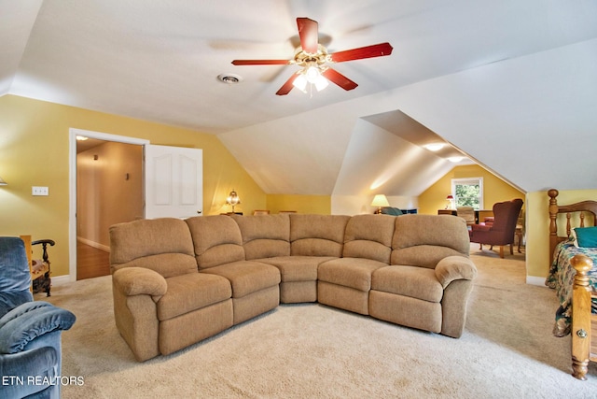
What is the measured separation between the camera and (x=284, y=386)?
1785 mm

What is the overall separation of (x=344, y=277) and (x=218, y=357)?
4.50 feet

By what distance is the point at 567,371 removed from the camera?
6.36ft

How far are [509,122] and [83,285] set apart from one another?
18.8ft

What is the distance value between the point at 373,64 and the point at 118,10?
2.21m

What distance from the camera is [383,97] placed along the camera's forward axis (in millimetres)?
3730

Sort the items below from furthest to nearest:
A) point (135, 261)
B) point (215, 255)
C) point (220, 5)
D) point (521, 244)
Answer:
point (521, 244) → point (215, 255) → point (135, 261) → point (220, 5)

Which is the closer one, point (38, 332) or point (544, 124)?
point (38, 332)

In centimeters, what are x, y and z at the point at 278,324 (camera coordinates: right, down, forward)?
(-19, 116, 266)

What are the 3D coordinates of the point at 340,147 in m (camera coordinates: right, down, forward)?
(0.68, -0.85, 4.69)

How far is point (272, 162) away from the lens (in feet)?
19.1

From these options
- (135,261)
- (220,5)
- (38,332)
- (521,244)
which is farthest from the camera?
(521,244)

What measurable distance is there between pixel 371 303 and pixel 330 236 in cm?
107

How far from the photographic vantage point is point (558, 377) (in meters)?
1.88

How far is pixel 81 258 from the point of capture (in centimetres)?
551

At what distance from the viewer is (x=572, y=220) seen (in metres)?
3.71

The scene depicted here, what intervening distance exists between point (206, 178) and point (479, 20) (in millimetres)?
4984

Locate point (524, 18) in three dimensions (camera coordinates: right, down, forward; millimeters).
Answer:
(1701, -1360, 2164)

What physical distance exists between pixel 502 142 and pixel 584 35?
4.29ft

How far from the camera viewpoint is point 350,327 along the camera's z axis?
261cm

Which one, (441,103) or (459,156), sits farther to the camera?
(459,156)

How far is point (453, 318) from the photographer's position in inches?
94.9
